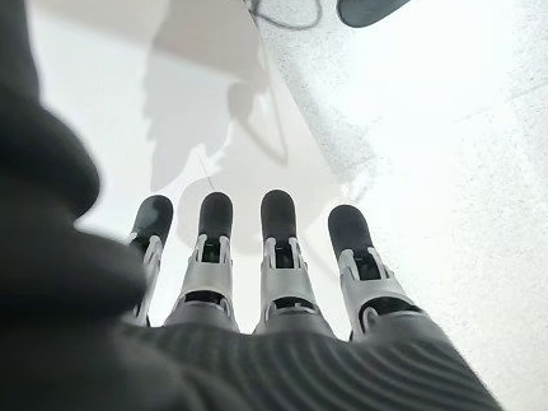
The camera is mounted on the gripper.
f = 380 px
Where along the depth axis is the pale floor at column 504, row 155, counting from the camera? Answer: Approximately 58.3 cm.
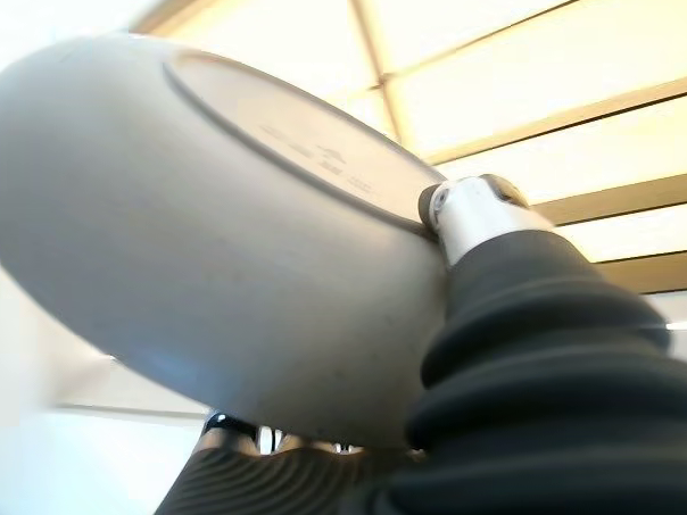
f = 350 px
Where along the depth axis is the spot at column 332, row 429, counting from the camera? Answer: Approximately 7.8 cm.
